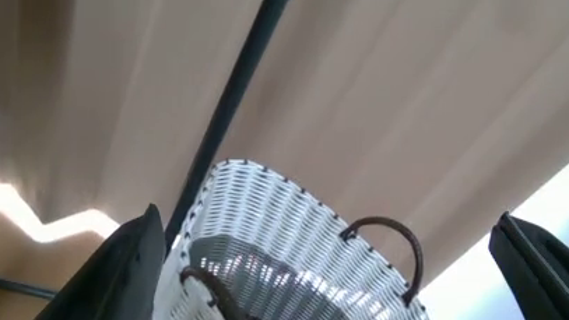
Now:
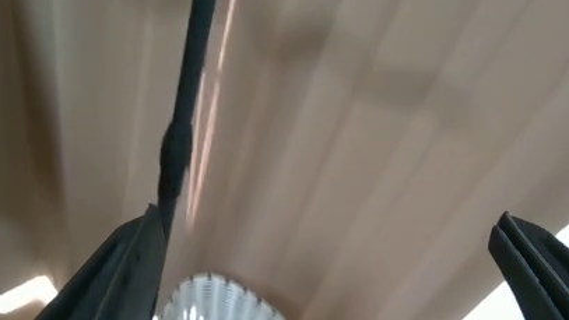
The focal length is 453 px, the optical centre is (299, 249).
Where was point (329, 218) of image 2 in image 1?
[359, 123]
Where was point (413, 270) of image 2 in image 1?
[429, 193]
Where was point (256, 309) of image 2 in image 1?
[297, 201]
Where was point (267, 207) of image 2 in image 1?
[298, 103]
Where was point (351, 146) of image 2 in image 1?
[404, 34]
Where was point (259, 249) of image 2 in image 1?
[276, 157]
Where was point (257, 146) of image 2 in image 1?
[306, 20]
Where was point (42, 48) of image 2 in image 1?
out of view
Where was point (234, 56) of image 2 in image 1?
out of view
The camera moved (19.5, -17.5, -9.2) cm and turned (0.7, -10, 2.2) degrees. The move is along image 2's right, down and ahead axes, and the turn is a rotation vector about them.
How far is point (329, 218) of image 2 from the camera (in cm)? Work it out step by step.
Same point in image 1: (359, 123)
Lens distortion: small
Corrected for the turn = (359, 123) rotated by (-0.7, 10, -2.2) degrees = (437, 120)
Shift in x = 437 - 329 = 108 px
Pixels from centre = 437 - 299 = 138 px
Depth = (focal length * move right - pixels from centre * move ahead) / shift = (453 * 19.5 - 138 * (-9.2)) / 108 = (8833.5 - (-1269.6)) / 108 = 10103.1 / 108 = 93.5 cm
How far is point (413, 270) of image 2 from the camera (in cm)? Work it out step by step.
Same point in image 1: (429, 193)
Lens distortion: small
Corrected for the turn = (429, 193) rotated by (-0.7, 10, -2.2) degrees = (517, 188)
Shift in x = 517 - 413 = 104 px
Pixels from centre = 517 - 299 = 218 px
Depth = (focal length * move right - pixels from centre * move ahead) / shift = (453 * 19.5 - 218 * (-9.2)) / 104 = (8833.5 - (-2005.6)) / 104 = 10839.1 / 104 = 104.2 cm
